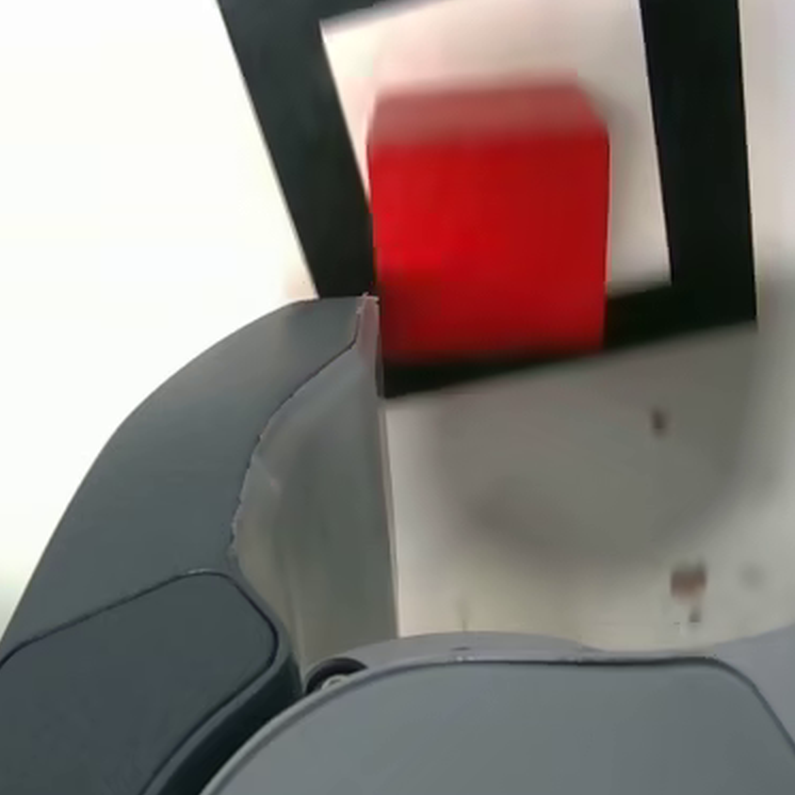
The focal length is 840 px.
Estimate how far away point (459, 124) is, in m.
0.145
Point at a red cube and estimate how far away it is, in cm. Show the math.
Position in the image: (489, 180)
Edge pixels: (374, 228), (606, 214)
Span in pixels = √((606 - 374)² + (228 - 214)²) = 232 px
True span ≈ 3.9 cm
Depth = focal length × true span / span in pixels = 840 × 3.9 / 232 = 14.1 cm
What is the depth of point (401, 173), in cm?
13.8
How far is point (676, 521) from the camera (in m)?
0.223
